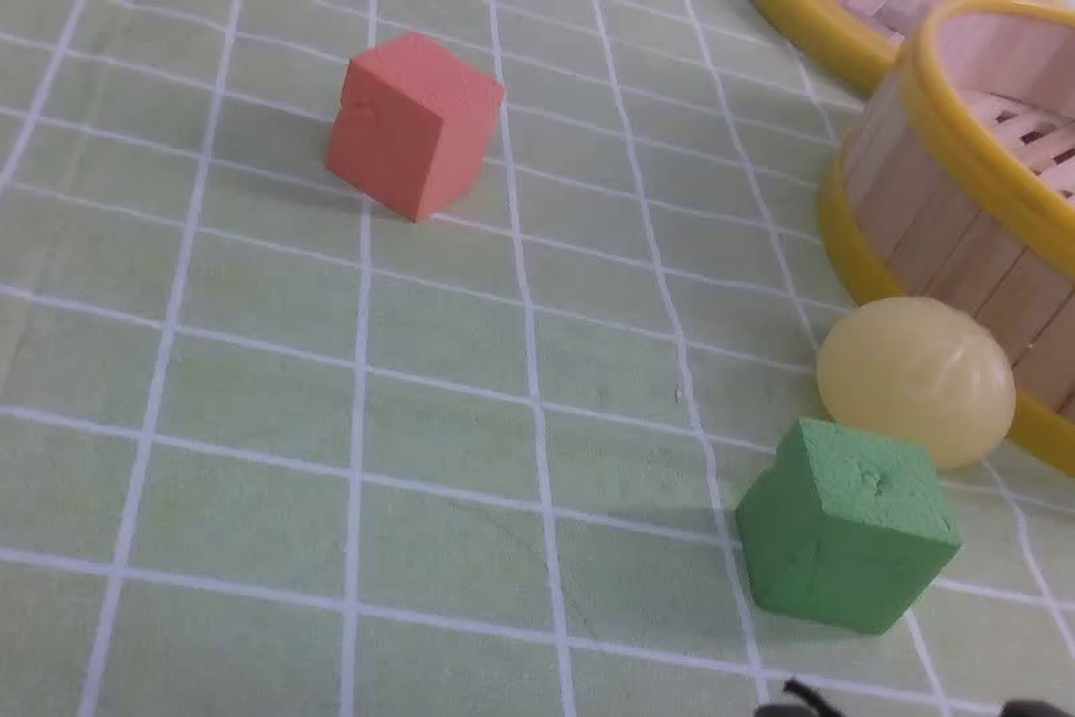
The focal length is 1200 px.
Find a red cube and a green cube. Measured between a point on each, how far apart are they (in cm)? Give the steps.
Red cube: pixel (414, 124), depth ≈ 33.3 cm
Green cube: pixel (843, 539), depth ≈ 26.7 cm
Offset in the image plane ≈ 14.9 cm
Depth offset = 33.3 − 26.7 = 6.6 cm
Distance = √(offset in the image plane² + depth offset²) = √(14.9² + 6.6²) = 16.3 cm
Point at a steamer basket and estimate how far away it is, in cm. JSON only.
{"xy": [1050, 286], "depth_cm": 34.2}
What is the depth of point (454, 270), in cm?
34.1
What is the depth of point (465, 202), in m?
0.366
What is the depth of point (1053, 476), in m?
0.357
